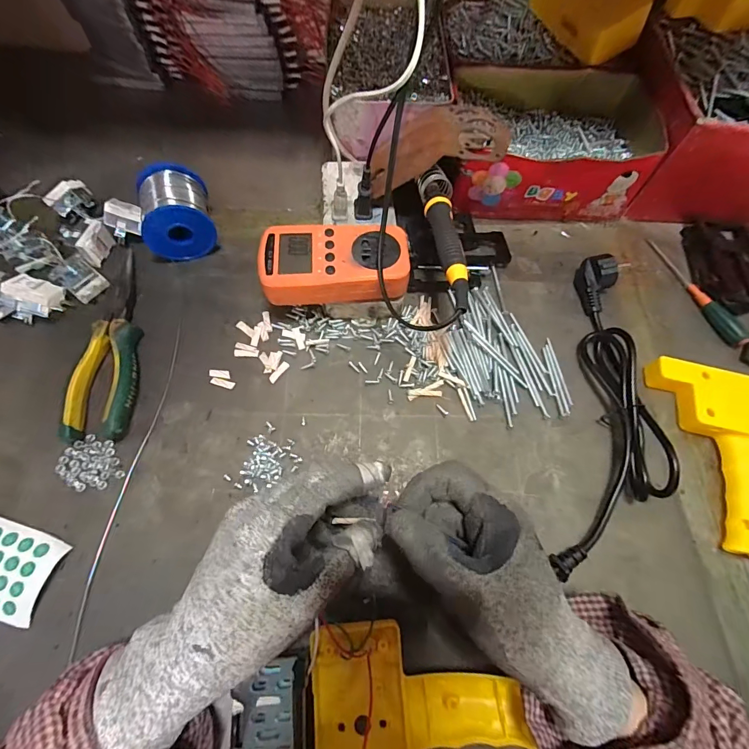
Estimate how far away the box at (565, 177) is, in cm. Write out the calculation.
Opposite edges: (463, 164), (659, 163)
Physical size across the view: about 22.3 cm
Apparent size = sqrt((659 - 463)^2 + (164 - 163)^2) = 196 px
Focal length: about 390 px
Depth = focal length * physical size / apparent size = 390 * 22.3 / 196 = 44.4 cm
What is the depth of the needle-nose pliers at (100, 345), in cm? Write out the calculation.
Opposite edges: (127, 243), (78, 440)
Physical size across the view: about 18.5 cm
Apparent size = sqrt((127 - 78)^2 + (440 - 243)^2) = 203 px
Depth = focal length * physical size / apparent size = 390 * 18.5 / 203 = 35.5 cm
